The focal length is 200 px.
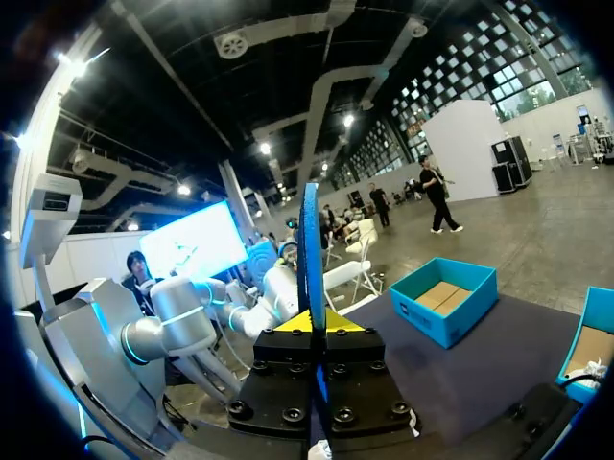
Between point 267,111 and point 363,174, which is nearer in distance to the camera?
point 267,111

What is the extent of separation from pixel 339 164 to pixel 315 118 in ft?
6.61

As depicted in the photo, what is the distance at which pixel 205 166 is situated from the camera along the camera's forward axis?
211.17 inches

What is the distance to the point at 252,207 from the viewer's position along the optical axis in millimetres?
6750

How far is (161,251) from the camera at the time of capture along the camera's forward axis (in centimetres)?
147.8

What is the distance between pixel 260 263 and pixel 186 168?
4.24 metres

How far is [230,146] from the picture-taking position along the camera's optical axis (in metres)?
5.30

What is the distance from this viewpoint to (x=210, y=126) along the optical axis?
4.19 m

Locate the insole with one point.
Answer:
(310, 249)

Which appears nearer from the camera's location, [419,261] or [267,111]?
[419,261]

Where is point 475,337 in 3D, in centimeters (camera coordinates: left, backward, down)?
(-50.1, -44.7, 33.2)

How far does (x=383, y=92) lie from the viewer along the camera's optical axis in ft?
17.83

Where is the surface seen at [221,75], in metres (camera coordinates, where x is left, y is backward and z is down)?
(2.199, -2.993, -3.552)

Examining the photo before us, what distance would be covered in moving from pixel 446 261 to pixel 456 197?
5.91 metres

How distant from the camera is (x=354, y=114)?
6042mm

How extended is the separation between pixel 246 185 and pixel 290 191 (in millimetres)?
1590

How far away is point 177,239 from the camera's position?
5.151 ft

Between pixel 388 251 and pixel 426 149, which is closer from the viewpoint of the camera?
pixel 388 251
